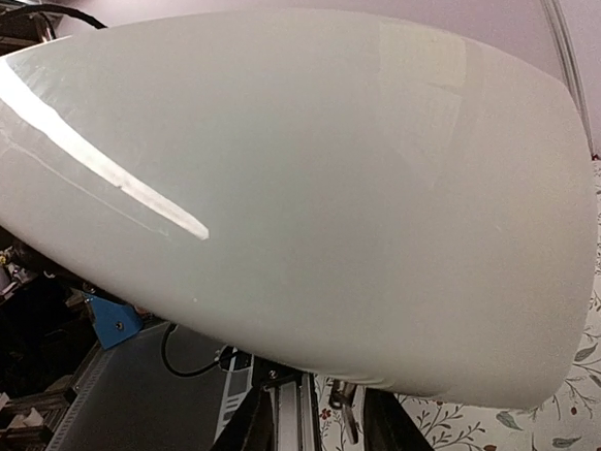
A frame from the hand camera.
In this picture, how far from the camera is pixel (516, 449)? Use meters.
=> around 0.218 m
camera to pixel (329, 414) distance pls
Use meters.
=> around 0.353 m
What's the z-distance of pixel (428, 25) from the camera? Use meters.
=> around 0.569 m
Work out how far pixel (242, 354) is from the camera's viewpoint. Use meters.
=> around 0.521 m
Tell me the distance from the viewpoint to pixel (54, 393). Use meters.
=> around 0.554 m
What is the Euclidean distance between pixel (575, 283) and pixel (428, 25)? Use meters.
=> around 0.681 m
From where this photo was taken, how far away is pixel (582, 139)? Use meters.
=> around 0.056 m
